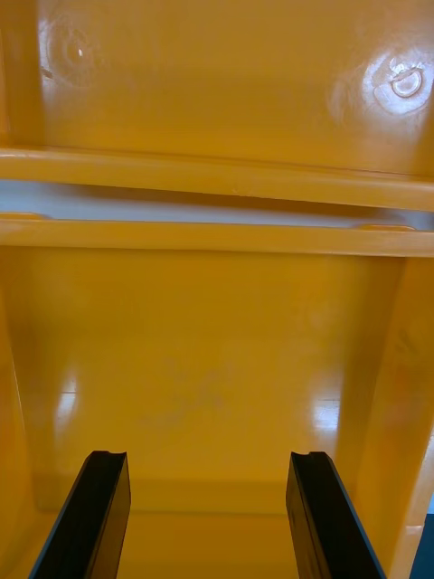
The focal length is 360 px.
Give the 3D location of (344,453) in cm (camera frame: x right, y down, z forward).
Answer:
(12.3, 15.0, 32.3)

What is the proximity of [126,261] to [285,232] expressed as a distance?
0.409 feet

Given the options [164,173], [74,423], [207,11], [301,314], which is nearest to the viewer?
[164,173]

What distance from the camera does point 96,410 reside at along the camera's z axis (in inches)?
11.90

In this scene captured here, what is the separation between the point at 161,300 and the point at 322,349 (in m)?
0.14

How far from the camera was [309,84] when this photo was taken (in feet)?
0.74

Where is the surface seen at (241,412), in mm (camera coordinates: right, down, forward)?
(28, 105, 305)

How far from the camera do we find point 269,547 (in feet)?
1.05

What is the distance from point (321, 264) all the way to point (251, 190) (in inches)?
4.27

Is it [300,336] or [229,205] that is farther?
[300,336]

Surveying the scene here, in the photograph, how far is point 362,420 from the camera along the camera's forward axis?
31.1 cm

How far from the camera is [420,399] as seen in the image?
24.1 centimetres

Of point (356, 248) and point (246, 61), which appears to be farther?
point (246, 61)

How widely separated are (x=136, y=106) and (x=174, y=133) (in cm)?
2.9

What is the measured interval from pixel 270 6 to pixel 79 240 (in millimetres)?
179

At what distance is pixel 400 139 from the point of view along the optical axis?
0.24m

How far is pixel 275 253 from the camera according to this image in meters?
0.26

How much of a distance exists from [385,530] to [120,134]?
35.7 centimetres

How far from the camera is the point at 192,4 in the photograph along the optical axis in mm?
210

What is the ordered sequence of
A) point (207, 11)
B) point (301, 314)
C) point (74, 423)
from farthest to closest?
point (74, 423)
point (301, 314)
point (207, 11)

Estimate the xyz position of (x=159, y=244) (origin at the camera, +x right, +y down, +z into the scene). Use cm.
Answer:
(-2.7, -2.4, 19.1)

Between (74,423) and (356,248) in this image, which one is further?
(74,423)

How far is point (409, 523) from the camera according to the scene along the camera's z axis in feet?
0.84
